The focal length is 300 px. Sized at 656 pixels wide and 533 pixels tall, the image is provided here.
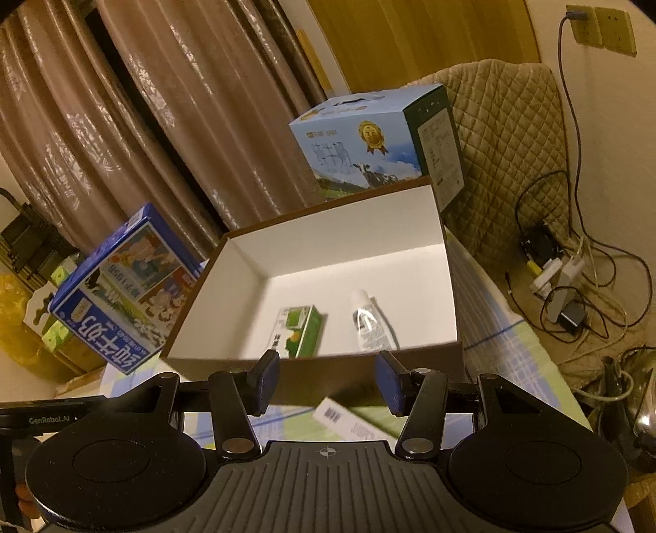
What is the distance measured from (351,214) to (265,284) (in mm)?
216

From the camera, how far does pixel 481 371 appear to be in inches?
11.43

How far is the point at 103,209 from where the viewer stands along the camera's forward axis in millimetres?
1385

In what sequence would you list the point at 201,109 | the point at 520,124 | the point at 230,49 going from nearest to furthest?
the point at 520,124 < the point at 230,49 < the point at 201,109

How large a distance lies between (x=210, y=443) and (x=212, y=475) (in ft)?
1.261

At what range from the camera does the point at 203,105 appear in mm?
1186

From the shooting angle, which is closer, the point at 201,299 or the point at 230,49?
the point at 201,299

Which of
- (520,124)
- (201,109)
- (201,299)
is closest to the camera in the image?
(201,299)

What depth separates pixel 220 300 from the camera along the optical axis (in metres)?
0.461

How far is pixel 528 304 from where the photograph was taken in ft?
2.068

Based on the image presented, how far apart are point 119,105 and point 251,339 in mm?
1405

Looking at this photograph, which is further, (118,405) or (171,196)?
(171,196)

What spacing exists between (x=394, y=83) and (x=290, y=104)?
0.846 meters

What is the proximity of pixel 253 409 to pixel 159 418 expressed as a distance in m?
0.041

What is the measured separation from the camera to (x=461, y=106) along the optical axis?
510 millimetres

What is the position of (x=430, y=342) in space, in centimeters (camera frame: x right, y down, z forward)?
(12.0, 6.9, 34.2)

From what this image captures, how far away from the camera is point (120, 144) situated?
46.10 inches

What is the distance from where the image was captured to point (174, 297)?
509mm

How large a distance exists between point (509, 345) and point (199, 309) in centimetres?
40.7

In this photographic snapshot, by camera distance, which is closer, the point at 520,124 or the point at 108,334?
the point at 108,334

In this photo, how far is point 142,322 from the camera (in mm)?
500

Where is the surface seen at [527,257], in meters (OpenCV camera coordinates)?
(0.517, -0.067, 0.676)

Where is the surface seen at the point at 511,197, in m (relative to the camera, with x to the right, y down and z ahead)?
(0.445, -0.207, 0.632)
